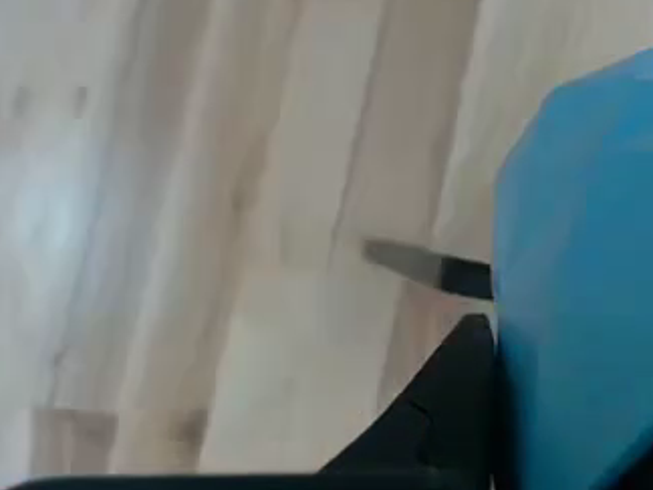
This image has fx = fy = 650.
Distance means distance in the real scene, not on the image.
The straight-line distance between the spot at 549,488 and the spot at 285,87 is 323 mm.
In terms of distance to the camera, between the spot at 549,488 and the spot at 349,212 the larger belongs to the spot at 349,212.
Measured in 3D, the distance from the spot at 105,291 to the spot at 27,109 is 98 mm.
